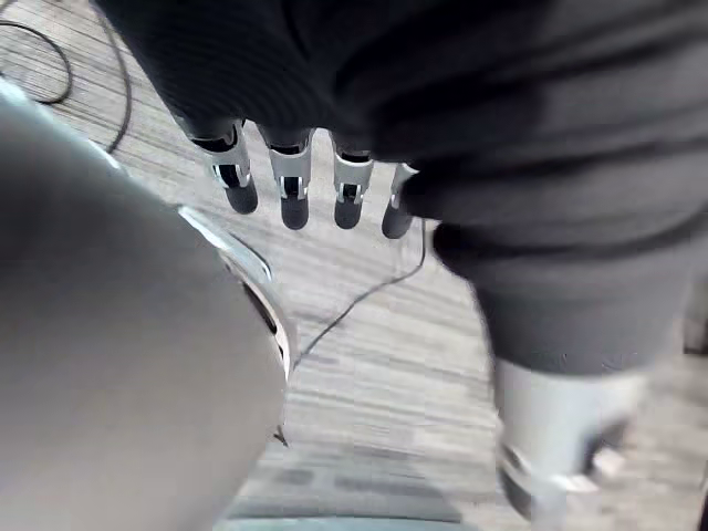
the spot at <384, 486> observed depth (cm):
69
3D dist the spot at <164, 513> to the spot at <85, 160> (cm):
9
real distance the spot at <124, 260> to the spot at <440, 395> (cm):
77
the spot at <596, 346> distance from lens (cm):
7
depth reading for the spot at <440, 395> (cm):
75
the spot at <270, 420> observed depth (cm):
12
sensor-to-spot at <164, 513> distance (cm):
8
